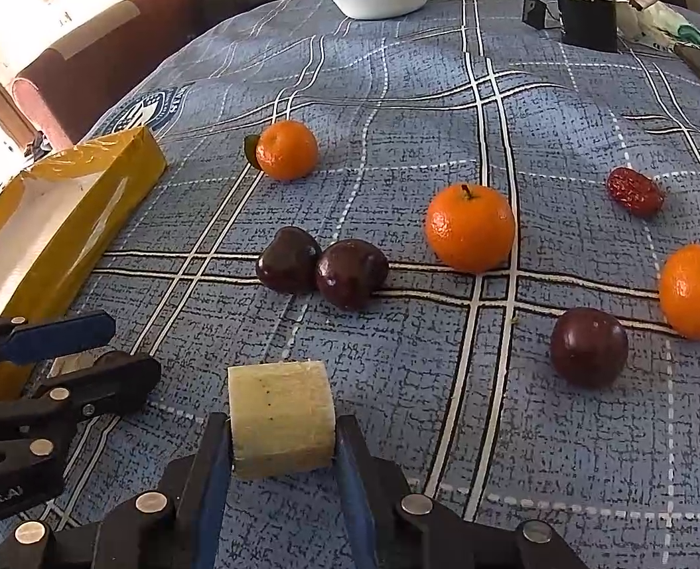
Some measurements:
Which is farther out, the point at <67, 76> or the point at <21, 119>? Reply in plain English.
It would be the point at <21, 119>.
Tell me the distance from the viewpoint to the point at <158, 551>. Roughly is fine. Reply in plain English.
I'd estimate 6 cm.
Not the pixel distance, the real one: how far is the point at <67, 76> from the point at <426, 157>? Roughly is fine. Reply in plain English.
I get 144 cm.
